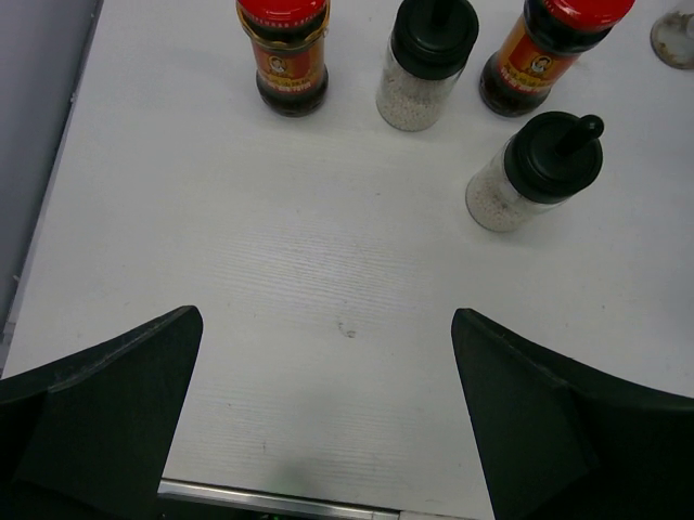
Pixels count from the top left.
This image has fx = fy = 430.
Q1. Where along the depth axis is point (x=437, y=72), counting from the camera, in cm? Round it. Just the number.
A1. 31

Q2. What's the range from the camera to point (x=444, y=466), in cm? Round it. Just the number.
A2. 35

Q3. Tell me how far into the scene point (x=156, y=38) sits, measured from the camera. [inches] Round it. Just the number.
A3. 16

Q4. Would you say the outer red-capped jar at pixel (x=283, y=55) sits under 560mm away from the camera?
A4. yep

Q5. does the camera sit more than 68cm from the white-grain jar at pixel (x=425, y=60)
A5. nope

